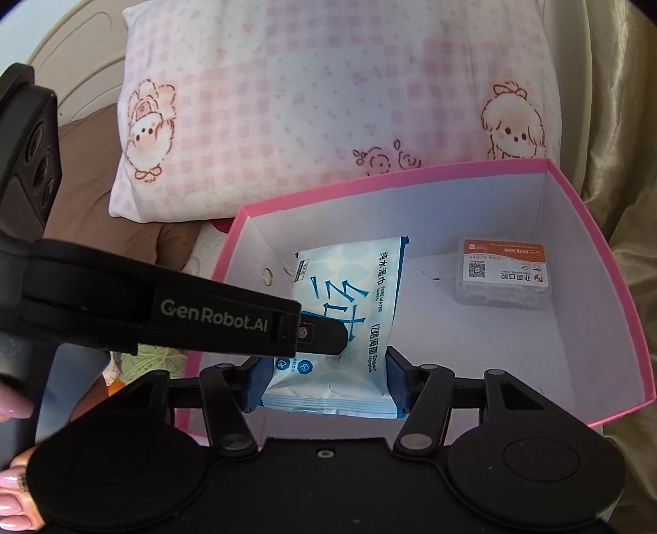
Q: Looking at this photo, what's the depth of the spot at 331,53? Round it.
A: 28 cm
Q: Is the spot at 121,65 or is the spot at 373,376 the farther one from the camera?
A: the spot at 121,65
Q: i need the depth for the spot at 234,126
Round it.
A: 33 cm
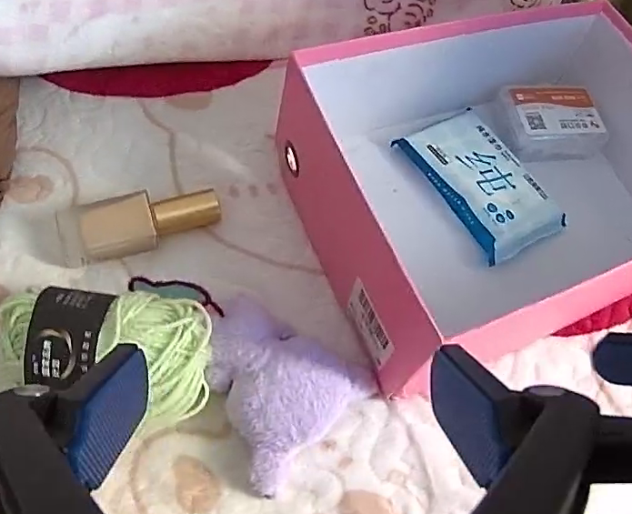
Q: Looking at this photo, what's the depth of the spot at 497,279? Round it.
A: 48 cm
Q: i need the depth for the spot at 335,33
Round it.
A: 53 cm
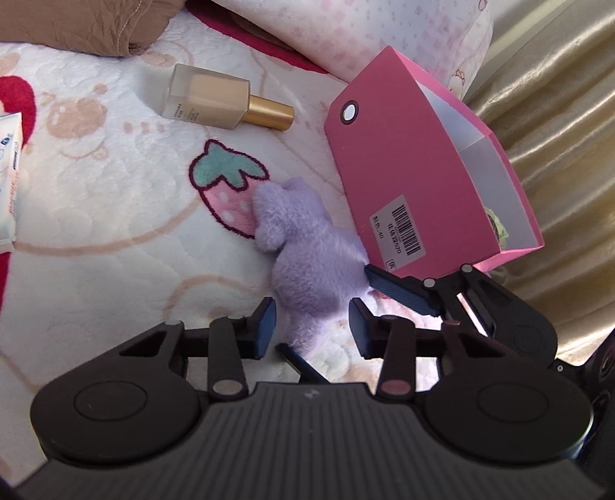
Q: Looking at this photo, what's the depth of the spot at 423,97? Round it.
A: 19 cm
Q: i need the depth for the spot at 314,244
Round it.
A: 17 cm
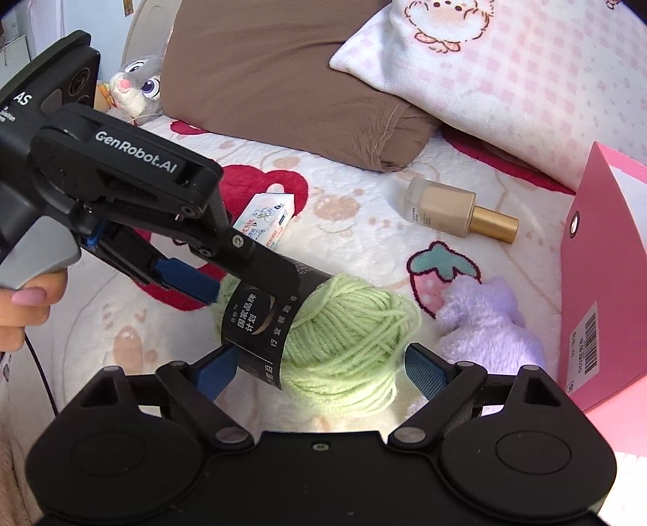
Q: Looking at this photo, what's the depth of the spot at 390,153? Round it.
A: 31 cm
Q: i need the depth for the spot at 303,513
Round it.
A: 4 cm
